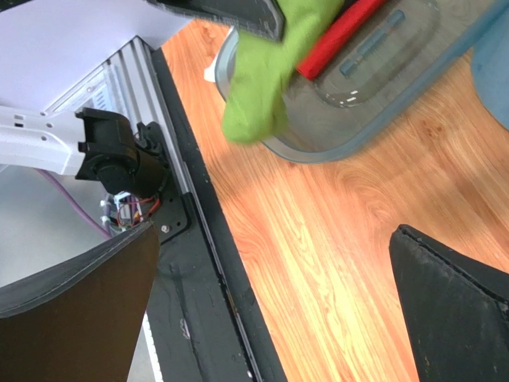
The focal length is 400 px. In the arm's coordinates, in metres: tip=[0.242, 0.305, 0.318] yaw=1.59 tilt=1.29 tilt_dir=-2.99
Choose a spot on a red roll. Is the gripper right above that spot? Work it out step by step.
Red roll: at (342, 29)
Going straight down, the gripper lands at: (395, 303)
Error right in the picture ≈ -0.023 m
Error up in the picture ≈ 0.331 m
Picture right, in the arm's axes = (cos(yaw), sin(yaw)) = (cos(1.59), sin(1.59)) = (-0.019, 1.000)
Picture up, in the arm's axes = (-sin(yaw), cos(yaw)) = (-1.000, -0.019)
Move = error right * picture right + error up * picture up = -0.023 * (-0.019, 1.000) + 0.331 * (-1.000, -0.019) = (-0.331, -0.029) m
New position = tip + move = (0.242, 0.305) + (-0.331, -0.029) = (-0.089, 0.276) m
Distance to move = sqrt((-0.331)^2 + (-0.029)^2) = 0.332 m
Lined up (within 0.02 m)? 0.332 >= 0.02, so no
